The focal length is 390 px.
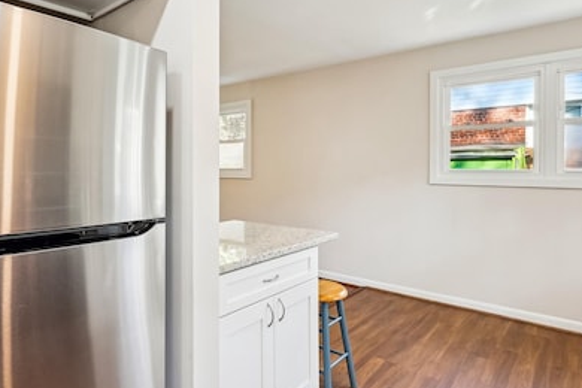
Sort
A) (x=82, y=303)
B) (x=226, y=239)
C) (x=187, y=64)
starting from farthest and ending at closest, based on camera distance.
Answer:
(x=226, y=239)
(x=187, y=64)
(x=82, y=303)

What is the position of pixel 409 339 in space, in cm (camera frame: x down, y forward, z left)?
(107, 312, -86)

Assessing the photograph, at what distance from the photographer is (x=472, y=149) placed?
3743 mm

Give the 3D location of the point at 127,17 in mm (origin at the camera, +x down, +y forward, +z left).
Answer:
(-690, 1403, 640)

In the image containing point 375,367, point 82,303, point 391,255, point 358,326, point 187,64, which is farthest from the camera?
point 391,255

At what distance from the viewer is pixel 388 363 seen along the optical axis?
273cm

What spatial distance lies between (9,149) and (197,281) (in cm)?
68

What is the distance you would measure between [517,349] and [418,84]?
7.77 ft

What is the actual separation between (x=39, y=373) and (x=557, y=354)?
3.26m

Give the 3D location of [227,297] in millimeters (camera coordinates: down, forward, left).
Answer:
(409, 1560, 264)

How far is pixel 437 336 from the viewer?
10.5ft

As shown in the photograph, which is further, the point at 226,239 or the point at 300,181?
the point at 300,181

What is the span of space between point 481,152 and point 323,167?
1.60 meters

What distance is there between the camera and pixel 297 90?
15.5 ft

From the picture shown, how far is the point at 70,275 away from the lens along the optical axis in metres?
0.96

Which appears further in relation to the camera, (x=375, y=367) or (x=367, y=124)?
(x=367, y=124)

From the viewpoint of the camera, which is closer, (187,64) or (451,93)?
(187,64)

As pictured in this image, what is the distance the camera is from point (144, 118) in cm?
109

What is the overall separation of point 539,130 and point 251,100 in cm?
316

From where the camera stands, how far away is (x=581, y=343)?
125 inches

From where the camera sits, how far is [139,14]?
1.35 meters

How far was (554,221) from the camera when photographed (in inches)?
134

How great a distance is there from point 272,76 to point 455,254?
2873mm
